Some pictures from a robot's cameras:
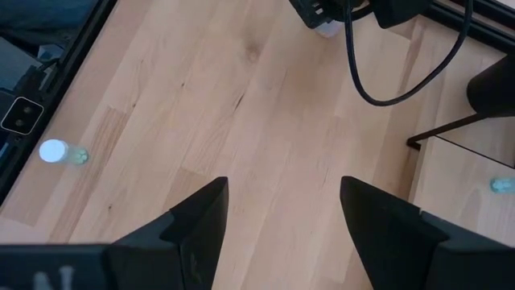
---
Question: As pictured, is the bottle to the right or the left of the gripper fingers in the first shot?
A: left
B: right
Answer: A

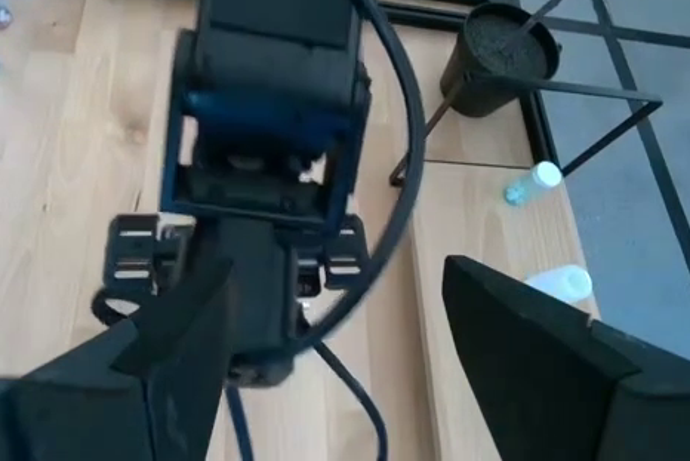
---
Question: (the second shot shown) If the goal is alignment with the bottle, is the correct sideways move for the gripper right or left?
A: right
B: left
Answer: A

